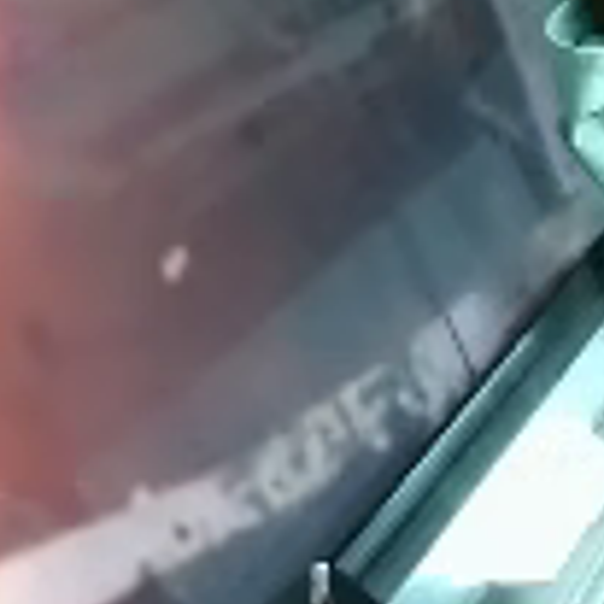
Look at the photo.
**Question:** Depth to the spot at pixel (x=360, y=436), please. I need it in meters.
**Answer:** 0.650

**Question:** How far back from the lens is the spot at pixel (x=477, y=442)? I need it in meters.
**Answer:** 0.726

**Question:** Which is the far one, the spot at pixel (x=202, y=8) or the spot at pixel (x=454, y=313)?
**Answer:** spot at pixel (x=454, y=313)

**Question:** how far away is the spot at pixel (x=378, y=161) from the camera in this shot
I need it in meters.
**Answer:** 0.700

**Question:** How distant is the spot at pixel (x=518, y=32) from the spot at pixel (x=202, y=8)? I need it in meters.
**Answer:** 0.270

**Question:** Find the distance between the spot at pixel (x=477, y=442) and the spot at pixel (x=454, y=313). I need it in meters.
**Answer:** 0.068

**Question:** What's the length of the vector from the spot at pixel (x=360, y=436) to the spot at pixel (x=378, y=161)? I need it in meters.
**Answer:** 0.141

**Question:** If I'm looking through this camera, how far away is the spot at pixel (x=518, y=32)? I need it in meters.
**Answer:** 0.828

